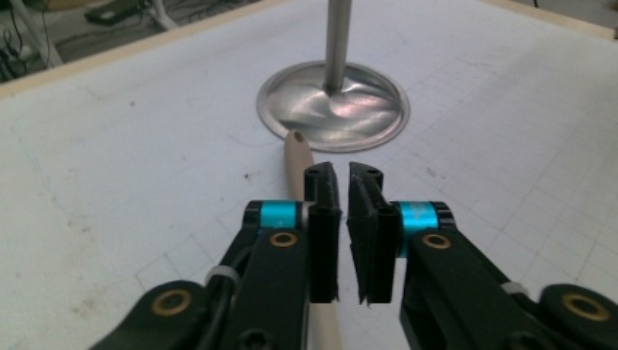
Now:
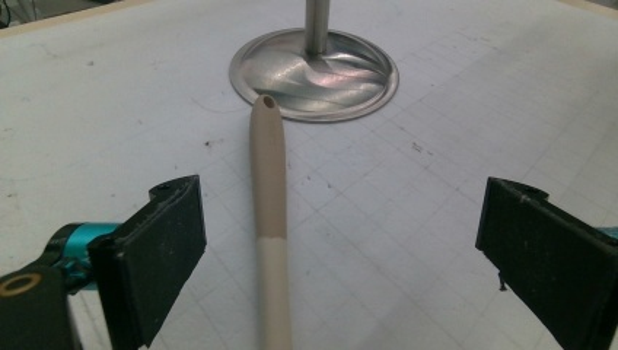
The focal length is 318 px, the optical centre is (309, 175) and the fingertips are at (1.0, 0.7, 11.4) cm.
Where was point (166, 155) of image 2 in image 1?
[212, 188]
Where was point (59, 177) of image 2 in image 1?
[122, 211]
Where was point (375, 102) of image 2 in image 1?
[390, 131]
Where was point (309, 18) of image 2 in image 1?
[330, 58]
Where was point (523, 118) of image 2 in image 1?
[524, 140]
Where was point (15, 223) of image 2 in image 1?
[93, 255]
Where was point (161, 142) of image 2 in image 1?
[205, 176]
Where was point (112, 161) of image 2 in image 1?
[166, 195]
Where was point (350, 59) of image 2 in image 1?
[364, 88]
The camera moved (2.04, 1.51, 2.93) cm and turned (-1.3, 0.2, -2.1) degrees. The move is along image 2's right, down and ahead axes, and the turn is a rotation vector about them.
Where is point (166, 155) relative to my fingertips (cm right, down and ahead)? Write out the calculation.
In image 1: (212, 188)
Lens distortion: small
Without the rotation = (212, 188) rotated by (1.3, -0.2, 2.1) degrees = (211, 177)
Parallax in x = 211 - 166 = 45 px
Pixels from centre = 211 - 309 = -98 px
Depth = (focal length × move right - pixels from centre × move ahead) / parallax = (318 × 2.04 - (-98) × 2.93) / 45 = (648.72 - (-287.14)) / 45 = 935.86 / 45 = 20.8 cm
Right of the camera = (x - centre x) × depth / focal length = (166 - 309) × 20.8 / 318 = -9.4 cm
Down from the camera = (y - centre y) × depth / focal length = (155 - 175) × 20.8 / 318 = -1.3 cm
From the fingertips = (right, down, depth) - fingertips = (-9.4, -1.3, 20.8) - (1.0, 0.7, 11.4) = (-10.4, -2.0, 9.4) cm
Is that point where the fingertips would close? no
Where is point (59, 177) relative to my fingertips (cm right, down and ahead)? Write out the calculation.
In image 1: (122, 211)
Lens distortion: small
Without the rotation = (122, 211) rotated by (1.3, -0.2, 2.1) degrees = (120, 197)
Parallax in x = 120 - 59 = 61 px
Pixels from centre = 120 - 309 = -189 px
Depth = (focal length × move right - pixels from centre × move ahead) / parallax = (318 × 2.04 - (-189) × 2.93) / 61 = (648.72 - (-553.77)) / 61 = 1202.49 / 61 = 19.7 cm
Right of the camera ≈ -15.7 cm
Down from the camera ≈ 0.1 cm
From the fingertips = (right, down, depth) - fingertips = (-15.7, 0.1, 19.7) - (1.0, 0.7, 11.4) = (-16.7, -0.6, 8.3) cm
Is that point where the fingertips would close? no
